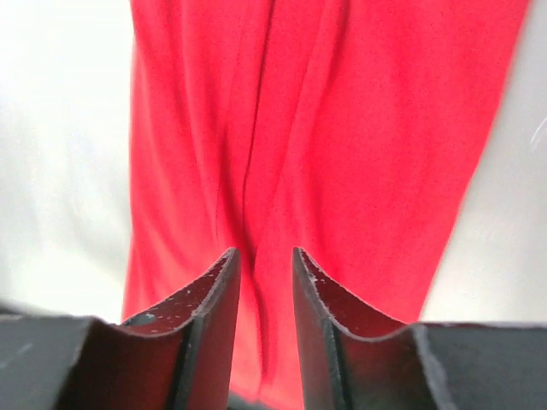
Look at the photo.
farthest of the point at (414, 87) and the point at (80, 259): The point at (80, 259)
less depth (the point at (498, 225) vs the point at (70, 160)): The point at (498, 225)
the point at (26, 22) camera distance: 281 mm
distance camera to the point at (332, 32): 196 mm
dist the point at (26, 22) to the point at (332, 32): 265 mm
